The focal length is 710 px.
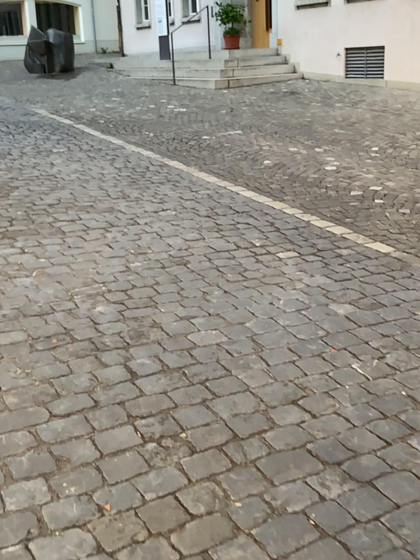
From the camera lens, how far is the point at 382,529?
1.99 meters

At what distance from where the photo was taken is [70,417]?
2470 mm

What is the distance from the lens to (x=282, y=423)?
249 cm

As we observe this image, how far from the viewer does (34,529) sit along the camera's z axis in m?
1.95

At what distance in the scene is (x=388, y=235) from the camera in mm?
4696

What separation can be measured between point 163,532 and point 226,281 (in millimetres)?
1959

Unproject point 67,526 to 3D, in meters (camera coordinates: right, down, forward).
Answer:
(-0.38, 0.66, 1.97)

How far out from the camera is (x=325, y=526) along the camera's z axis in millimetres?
1999

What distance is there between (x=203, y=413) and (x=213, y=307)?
98 centimetres

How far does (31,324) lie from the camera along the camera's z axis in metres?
3.16

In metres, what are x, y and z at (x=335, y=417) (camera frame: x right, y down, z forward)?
(0.44, 0.48, 2.55)

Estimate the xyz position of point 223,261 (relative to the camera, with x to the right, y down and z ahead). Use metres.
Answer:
(0.08, -0.11, 4.10)

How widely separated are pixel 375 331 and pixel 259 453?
3.84 ft

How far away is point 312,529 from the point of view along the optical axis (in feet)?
6.51

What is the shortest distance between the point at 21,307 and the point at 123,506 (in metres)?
1.50

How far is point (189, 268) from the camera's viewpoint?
398 cm
